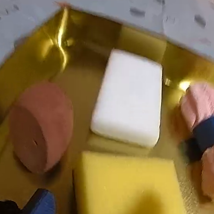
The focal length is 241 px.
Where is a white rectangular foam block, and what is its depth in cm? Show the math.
Position in the image: (130, 99)
Endpoints: (99, 90), (161, 106)
Apparent size = sqrt((161 - 99)^2 + (106 - 90)^2) = 64 px
True size: about 5.7 cm
Distance from the camera = focal length * true size / apparent size = 241 * 5.7 / 64 = 21.5 cm
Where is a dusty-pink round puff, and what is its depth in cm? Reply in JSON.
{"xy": [40, 120], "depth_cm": 13.9}
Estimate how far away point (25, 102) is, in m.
0.144
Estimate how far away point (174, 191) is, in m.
0.156
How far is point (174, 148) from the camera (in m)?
0.224
